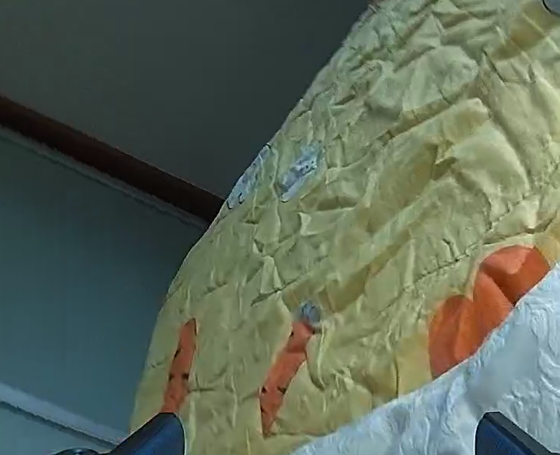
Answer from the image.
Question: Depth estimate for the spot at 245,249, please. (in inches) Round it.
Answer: 24 in

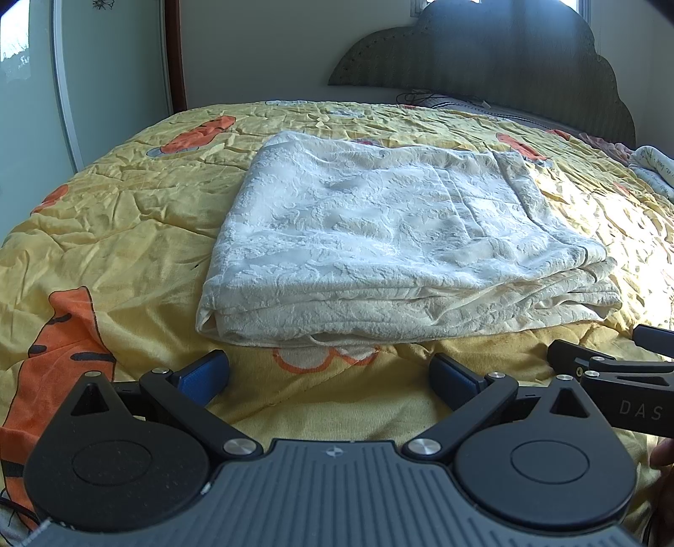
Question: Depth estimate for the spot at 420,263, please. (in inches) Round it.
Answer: 7 in

